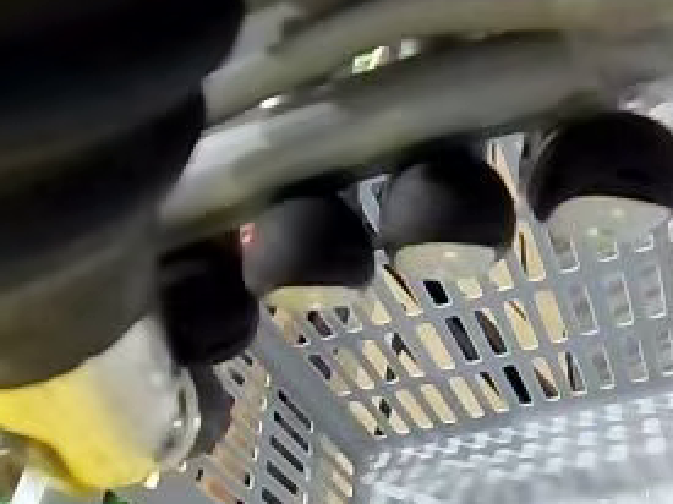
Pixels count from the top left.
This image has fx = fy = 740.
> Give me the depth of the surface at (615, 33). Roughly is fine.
approx. 3 inches
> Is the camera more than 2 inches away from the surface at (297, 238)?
yes
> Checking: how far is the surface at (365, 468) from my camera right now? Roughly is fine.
approx. 16 inches
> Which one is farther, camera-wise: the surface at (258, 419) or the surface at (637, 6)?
the surface at (258, 419)
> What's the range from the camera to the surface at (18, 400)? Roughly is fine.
approx. 3 inches
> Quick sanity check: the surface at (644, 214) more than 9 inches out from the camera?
no
